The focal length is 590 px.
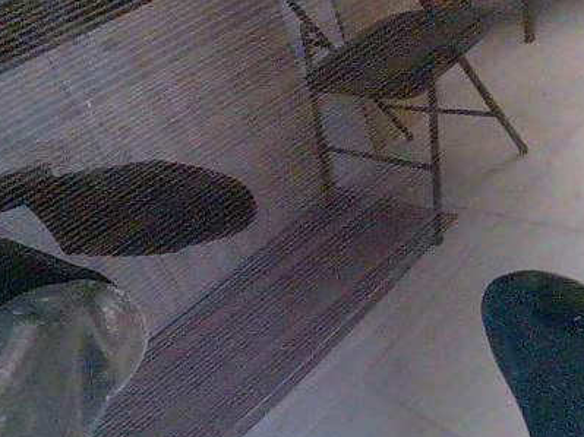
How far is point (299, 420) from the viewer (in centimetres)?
105.1

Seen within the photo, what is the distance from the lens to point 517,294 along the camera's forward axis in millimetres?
96

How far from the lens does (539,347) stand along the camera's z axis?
3.34 inches

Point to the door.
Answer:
(170, 97)

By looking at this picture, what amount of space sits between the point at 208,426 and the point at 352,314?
0.368 m

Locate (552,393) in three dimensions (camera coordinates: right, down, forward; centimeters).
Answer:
(3.7, 2.5, 8.4)

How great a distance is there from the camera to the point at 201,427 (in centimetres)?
109.3

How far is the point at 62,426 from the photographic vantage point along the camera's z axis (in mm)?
72

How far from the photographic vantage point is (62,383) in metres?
0.074

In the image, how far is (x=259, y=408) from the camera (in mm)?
1100

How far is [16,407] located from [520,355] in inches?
2.67

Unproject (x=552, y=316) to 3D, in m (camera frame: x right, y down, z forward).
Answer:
(0.039, 0.015, 0.089)

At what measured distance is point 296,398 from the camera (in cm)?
110.0
